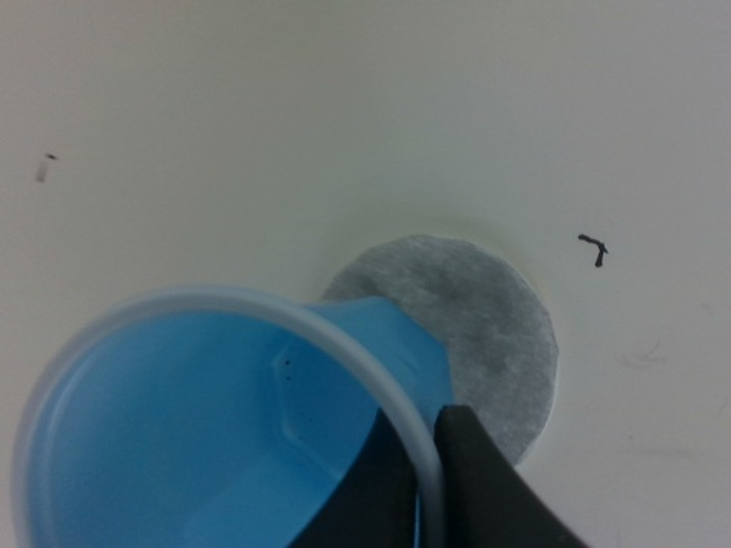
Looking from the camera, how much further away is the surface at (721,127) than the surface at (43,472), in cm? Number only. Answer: 7.4
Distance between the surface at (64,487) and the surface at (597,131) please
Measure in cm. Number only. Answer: 18.5
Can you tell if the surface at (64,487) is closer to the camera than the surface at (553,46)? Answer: yes
